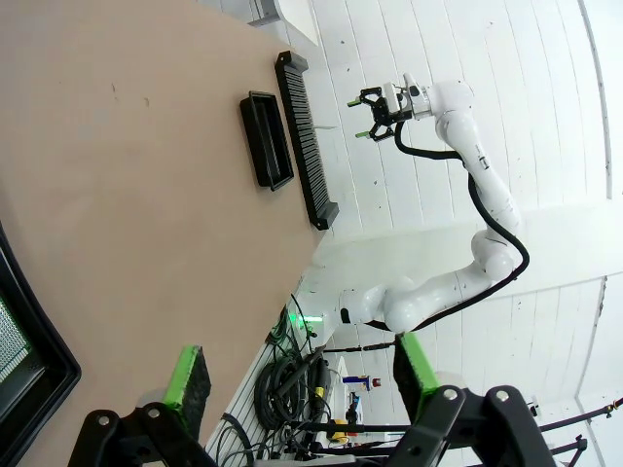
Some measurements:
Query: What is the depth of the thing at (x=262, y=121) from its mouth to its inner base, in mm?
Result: 21
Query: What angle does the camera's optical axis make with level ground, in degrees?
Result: 16
